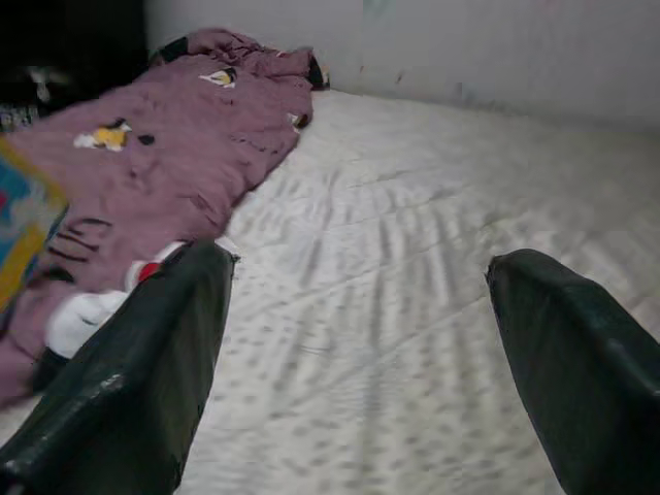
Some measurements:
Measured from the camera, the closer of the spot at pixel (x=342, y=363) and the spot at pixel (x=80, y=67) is the spot at pixel (x=342, y=363).
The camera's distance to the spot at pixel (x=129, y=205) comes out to 449 mm.
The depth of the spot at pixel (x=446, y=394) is 298 mm.
